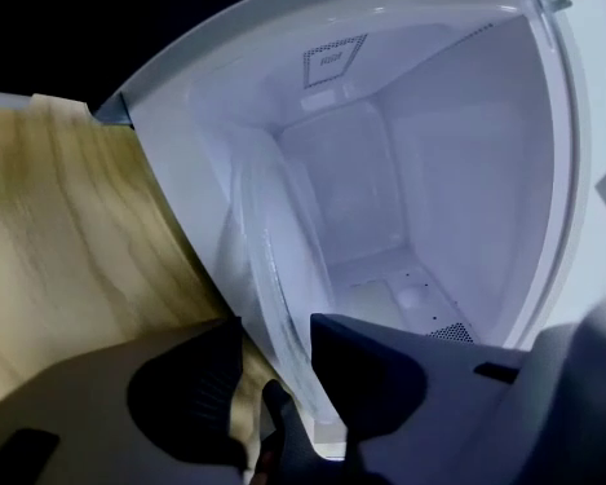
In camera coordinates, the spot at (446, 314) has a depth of 22.9 cm.
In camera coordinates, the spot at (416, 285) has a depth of 28.6 cm.
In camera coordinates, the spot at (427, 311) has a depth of 24.6 cm.
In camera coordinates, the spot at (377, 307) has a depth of 28.3 cm.
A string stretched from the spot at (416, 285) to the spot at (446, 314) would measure 6.6 cm.
